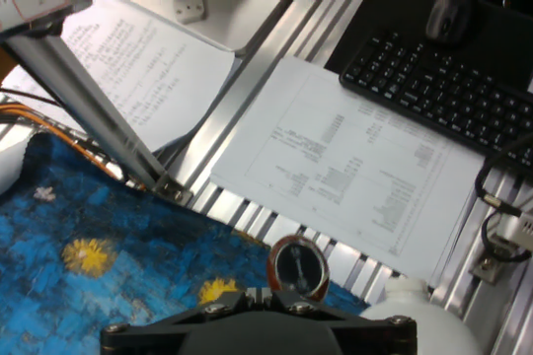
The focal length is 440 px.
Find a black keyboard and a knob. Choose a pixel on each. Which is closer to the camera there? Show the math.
Black keyboard: at (452, 89), depth: about 57.9 cm
Knob: at (296, 268), depth: about 27.8 cm
Comparison: 27.8 < 57.9
Answer: knob
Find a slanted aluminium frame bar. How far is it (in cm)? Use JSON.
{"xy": [97, 108], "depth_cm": 38.9}
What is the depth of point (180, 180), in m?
0.58
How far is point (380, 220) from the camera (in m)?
0.54
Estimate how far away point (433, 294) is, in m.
0.51
